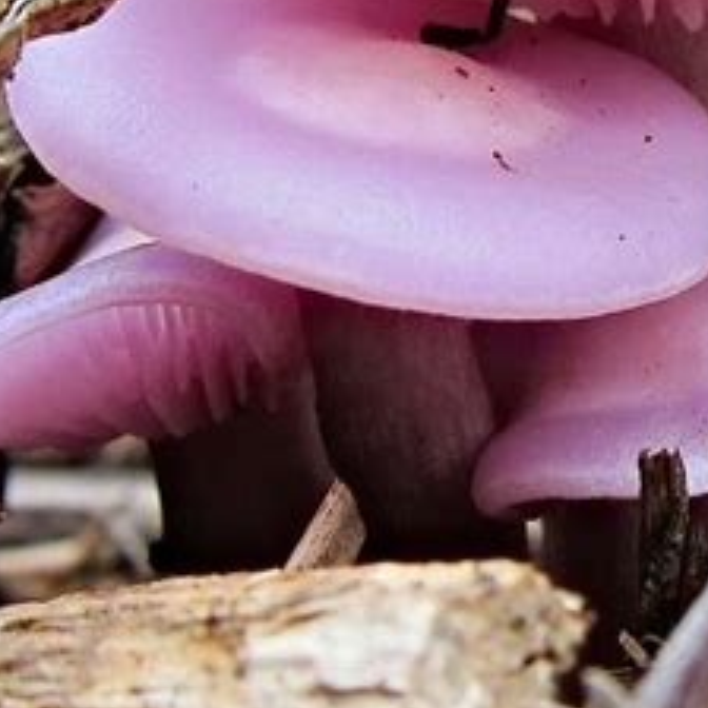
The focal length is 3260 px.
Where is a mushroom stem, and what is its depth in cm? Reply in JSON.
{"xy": [406, 428], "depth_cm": 23.2}
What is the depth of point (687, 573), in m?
0.221
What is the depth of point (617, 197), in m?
0.213
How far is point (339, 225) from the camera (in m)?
0.202
